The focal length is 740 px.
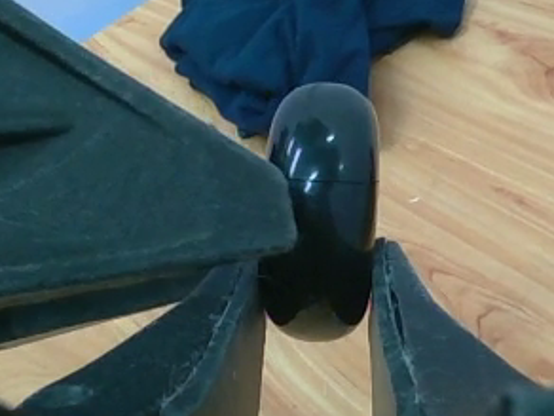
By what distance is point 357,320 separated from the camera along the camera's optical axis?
0.438 ft

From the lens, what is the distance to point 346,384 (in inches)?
14.64

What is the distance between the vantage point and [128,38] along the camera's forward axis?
70.0 cm

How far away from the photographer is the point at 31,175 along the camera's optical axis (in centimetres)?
10.3

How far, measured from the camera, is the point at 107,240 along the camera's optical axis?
4.07 inches

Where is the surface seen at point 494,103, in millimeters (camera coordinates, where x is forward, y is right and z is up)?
(477, 145, 69)

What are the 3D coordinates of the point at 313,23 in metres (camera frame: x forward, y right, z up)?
(0.487, 0.025, 0.123)

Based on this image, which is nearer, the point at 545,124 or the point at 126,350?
the point at 126,350

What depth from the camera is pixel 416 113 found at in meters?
0.497

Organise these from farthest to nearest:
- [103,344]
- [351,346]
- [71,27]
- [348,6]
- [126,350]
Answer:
[71,27], [348,6], [103,344], [351,346], [126,350]

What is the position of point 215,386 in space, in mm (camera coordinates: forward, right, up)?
(89, -7, -21)

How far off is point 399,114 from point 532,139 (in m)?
0.096

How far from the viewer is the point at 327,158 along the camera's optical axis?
0.122m

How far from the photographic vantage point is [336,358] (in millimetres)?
384

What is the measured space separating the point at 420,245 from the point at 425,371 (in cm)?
33.9

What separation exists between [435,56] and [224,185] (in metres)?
0.456

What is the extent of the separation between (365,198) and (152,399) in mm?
59

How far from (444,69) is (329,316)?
420 millimetres

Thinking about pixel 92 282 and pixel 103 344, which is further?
pixel 103 344

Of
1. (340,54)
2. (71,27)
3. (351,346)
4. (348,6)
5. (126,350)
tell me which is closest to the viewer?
(126,350)

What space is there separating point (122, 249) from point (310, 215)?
32 mm

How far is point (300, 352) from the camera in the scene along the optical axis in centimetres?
39.4

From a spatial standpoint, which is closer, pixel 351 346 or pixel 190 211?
pixel 190 211
